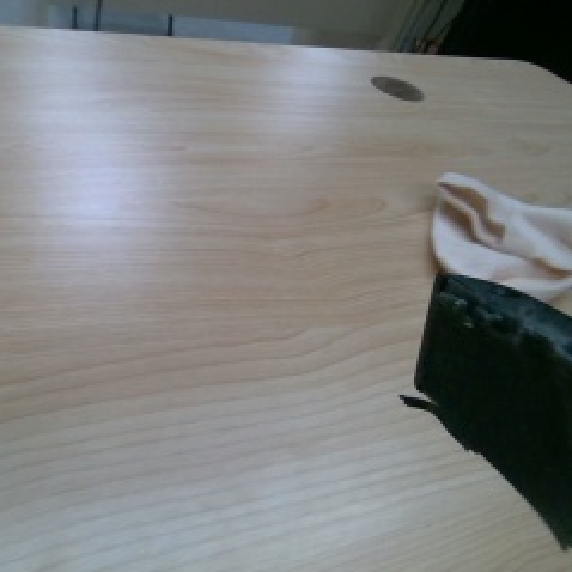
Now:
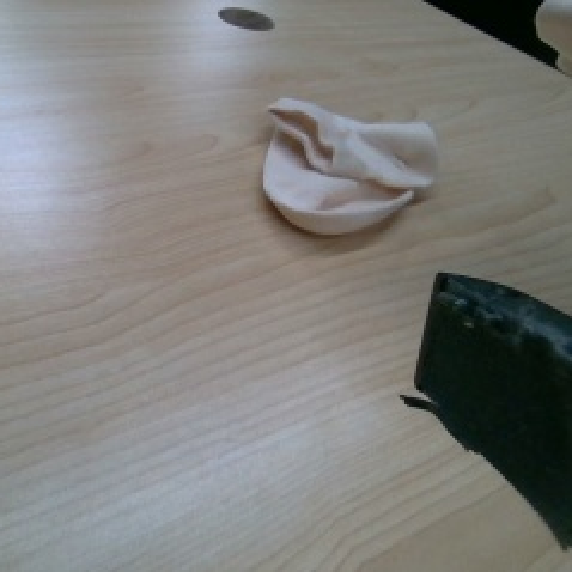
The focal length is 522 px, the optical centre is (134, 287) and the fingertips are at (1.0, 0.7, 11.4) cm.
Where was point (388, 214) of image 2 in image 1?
[556, 294]
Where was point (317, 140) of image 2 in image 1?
[485, 216]
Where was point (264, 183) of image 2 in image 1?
[435, 249]
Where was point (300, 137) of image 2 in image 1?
[467, 212]
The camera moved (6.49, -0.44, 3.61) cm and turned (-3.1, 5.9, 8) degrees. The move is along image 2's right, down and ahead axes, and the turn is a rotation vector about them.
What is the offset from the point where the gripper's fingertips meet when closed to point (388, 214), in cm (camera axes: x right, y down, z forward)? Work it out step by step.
Same point in image 1: (556, 294)
Lens distortion: small
Corrected for the turn = (556, 294) rotated by (3.1, -5.9, -8) degrees = (470, 215)
Parallax in x = 470 − 388 = 82 px
Pixels from centre = 470 − 134 = 336 px
Depth = (focal length × move right − pixels from centre × move ahead) / parallax = (522 × 6.49 − 336 × 3.61) / 82 = (3387.78 − 1212.96) / 82 = 2174.82 / 82 = 26.5 cm
Right of the camera ≈ 13.1 cm
Down from the camera ≈ -3.8 cm
From the fingertips = (right, down, depth) − fingertips = (13.1, -3.8, 26.5) − (1.0, 0.7, 11.4) = (12.1, -4.5, 15.1) cm
If I closed now, would that point be between the fingertips? no
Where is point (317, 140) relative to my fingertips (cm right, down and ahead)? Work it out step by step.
Same point in image 1: (485, 216)
Lens distortion: small
Corrected for the turn = (485, 216) rotated by (3.1, -5.9, -8) degrees = (401, 150)
Parallax in x = 401 − 317 = 84 px
Pixels from centre = 401 − 134 = 267 px
Depth = (focal length × move right − pixels from centre × move ahead) / parallax = (522 × 6.49 − 267 × 3.61) / 84 = (3387.78 − 963.87) / 84 = 2423.91 / 84 = 28.9 cm
Right of the camera = (x − centre x) × depth / focal length = (317 − 134) × 28.9 / 522 = 10.1 cm
Down from the camera = (y − centre y) × depth / focal length = (140 − 287) × 28.9 / 522 = -8.1 cm
From the fingertips = (right, down, depth) − fingertips = (10.1, -8.1, 28.9) − (1.0, 0.7, 11.4) = (9.1, -8.8, 17.5) cm
If I closed now, would that point be between the fingertips? no
